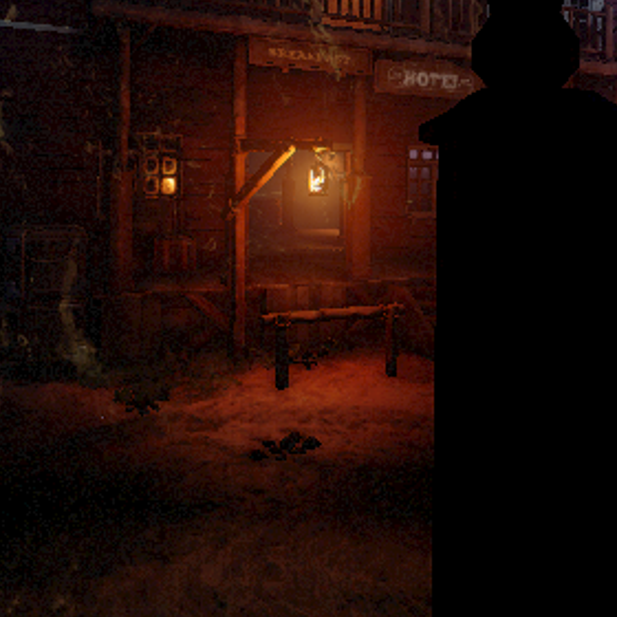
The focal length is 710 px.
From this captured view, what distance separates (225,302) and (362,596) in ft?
21.7

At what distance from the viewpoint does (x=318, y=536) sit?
213 inches

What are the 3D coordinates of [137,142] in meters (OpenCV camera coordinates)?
(-3.00, -3.02, 12.66)

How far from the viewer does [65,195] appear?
40.2ft

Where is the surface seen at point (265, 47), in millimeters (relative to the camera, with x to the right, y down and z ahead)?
(-615, -3752, 9750)

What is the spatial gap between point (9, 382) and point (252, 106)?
637 cm

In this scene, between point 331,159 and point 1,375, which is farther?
point 331,159

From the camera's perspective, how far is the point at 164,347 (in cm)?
1013

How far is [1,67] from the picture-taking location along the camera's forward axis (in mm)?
11559

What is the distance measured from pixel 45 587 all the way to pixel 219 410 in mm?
3353

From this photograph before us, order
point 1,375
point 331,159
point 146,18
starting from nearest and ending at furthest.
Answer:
point 146,18, point 1,375, point 331,159

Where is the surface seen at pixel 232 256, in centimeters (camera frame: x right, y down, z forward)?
(-99, -76, 976)

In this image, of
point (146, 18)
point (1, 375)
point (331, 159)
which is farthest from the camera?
point (331, 159)

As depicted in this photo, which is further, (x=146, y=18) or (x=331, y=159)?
(x=331, y=159)

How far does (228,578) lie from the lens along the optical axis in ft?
16.2

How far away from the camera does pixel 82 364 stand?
10.3m

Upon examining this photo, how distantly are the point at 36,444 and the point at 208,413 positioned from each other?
1679 mm

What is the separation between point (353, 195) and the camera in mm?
11109

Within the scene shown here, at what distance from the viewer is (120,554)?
5.29m

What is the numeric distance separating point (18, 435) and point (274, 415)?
250 cm

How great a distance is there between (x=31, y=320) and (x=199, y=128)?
4724 millimetres

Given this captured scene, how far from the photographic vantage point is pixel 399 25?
10502mm
